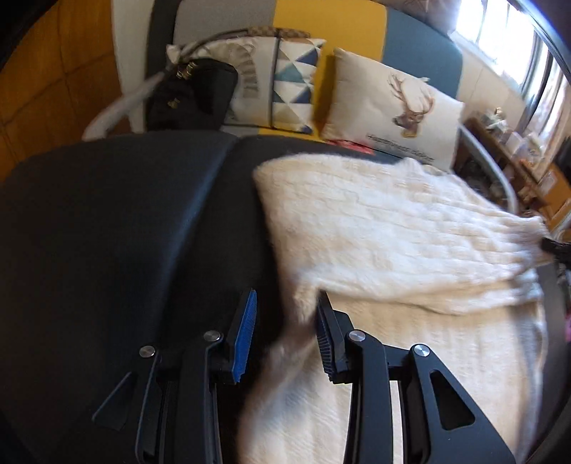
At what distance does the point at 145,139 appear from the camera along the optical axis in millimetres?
268

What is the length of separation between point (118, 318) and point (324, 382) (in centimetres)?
16.3

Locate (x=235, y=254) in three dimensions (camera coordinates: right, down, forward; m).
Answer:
(-0.038, 0.013, 0.179)

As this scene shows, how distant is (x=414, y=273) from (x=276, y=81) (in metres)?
0.60

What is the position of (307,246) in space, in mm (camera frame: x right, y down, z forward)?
(19, 6, 157)

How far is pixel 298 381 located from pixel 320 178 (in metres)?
0.17

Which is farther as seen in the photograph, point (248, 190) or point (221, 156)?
point (221, 156)

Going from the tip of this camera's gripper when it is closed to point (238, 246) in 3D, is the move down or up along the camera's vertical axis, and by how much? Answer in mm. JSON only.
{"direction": "up", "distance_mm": 29}

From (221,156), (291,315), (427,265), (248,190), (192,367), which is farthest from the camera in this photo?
(221,156)

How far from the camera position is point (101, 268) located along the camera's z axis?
155 mm

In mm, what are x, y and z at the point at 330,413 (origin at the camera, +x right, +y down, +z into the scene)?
(30, 107, 102)

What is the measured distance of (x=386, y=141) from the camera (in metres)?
0.59

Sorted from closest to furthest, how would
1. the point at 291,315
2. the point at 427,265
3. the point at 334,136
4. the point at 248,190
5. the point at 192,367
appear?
the point at 192,367 < the point at 291,315 < the point at 427,265 < the point at 248,190 < the point at 334,136

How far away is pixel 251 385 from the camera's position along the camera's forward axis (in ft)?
0.39

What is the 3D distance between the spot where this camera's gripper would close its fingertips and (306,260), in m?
0.03

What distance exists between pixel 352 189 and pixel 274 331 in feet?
0.48

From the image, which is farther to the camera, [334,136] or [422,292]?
[334,136]

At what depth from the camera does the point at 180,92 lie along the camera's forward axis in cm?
46.7

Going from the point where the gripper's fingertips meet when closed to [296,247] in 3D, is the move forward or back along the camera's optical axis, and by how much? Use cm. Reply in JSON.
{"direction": "forward", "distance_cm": 2.7}

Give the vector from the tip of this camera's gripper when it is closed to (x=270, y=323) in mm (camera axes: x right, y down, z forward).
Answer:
(-8, 26, 19)

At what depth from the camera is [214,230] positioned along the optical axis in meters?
0.19

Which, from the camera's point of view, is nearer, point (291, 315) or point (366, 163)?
point (291, 315)

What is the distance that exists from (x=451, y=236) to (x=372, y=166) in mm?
123

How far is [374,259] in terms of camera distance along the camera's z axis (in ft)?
0.51

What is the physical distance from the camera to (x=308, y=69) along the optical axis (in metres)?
0.49

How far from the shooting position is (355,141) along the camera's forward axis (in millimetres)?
616

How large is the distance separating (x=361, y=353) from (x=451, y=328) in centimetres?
14.5
